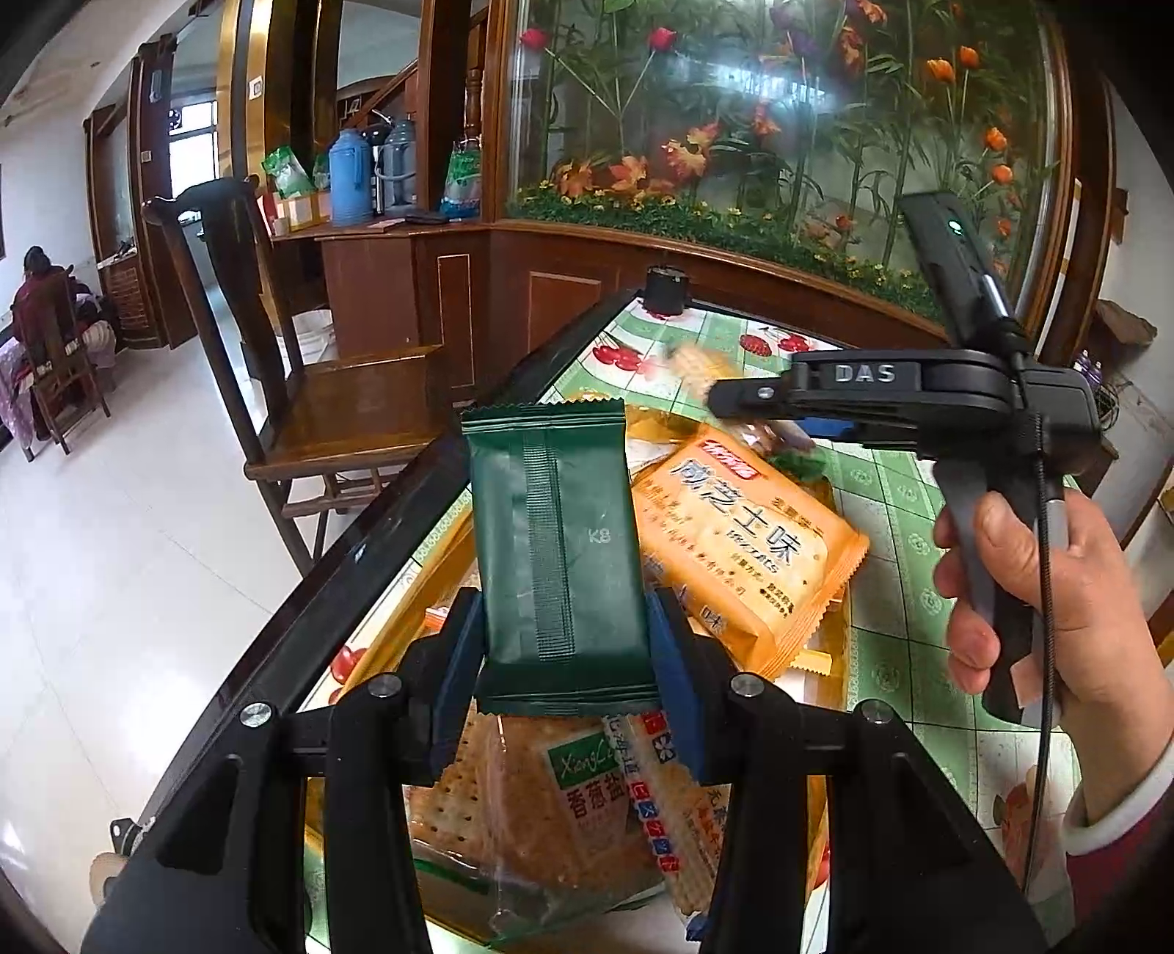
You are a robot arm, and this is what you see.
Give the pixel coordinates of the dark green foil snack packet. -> (555, 544)
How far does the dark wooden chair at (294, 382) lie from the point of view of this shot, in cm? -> 90.7 centimeters.
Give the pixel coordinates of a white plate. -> I don't see any white plate in this image.
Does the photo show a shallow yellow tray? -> Yes.
